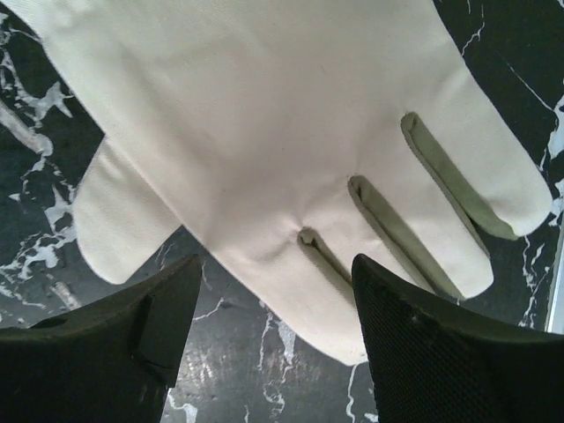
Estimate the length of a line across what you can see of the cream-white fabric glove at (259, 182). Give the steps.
True size: about 21.1 cm
Edges: (83, 182), (544, 182)
Apparent size = 544 - 83 = 461 px
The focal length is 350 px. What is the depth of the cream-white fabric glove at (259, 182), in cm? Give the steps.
Distance from the camera = focal length * true size / apparent size = 350 * 21.1 / 461 = 16.0 cm
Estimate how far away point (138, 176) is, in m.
0.147
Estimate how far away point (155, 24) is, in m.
0.129
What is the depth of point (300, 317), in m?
0.176
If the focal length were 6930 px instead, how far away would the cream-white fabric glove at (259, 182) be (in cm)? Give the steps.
Distance from the camera = focal length * true size / apparent size = 6930 * 21.1 / 461 = 317.2 cm
